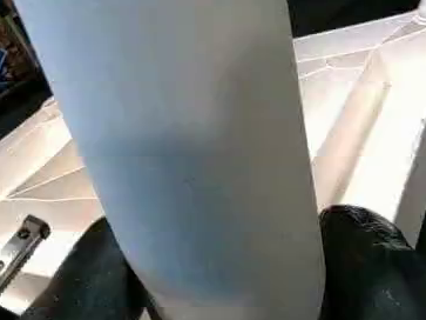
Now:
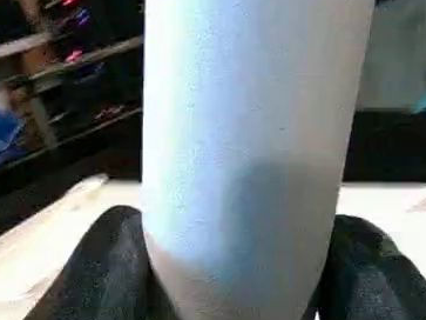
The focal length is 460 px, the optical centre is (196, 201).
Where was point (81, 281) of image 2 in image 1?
on the gripper
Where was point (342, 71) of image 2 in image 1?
moved
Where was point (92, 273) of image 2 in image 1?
on the gripper
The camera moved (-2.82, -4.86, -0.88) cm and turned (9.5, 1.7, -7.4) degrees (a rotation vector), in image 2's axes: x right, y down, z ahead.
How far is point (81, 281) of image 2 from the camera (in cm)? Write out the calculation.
Match in image 1: it moves with the camera, so can't triangulate
Depth by eye ≈ 7.7 cm
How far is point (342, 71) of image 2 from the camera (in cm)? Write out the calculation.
Match in image 1: it moved, so can't triangulate
Depth by eye ≈ 7.3 cm
